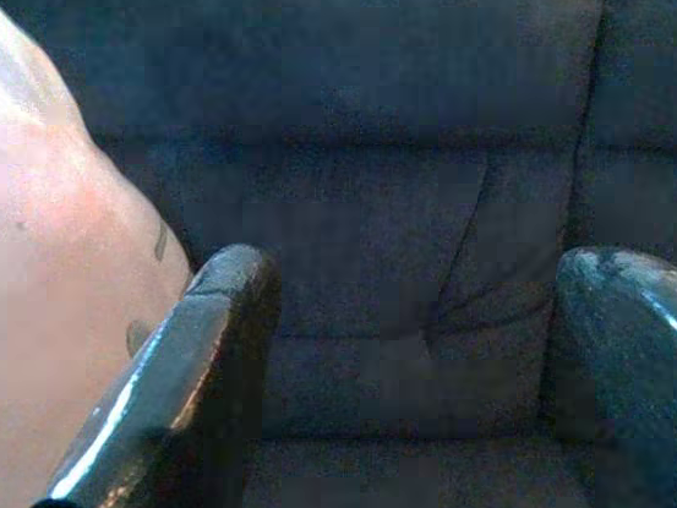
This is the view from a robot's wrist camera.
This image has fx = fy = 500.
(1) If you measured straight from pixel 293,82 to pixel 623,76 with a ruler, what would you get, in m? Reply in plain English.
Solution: It comes to 0.30m.
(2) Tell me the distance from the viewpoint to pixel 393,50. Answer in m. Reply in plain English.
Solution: Around 0.42m.
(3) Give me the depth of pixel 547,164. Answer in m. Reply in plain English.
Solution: About 0.48m.
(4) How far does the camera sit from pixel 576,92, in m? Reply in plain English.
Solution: Estimated at 0.44m.
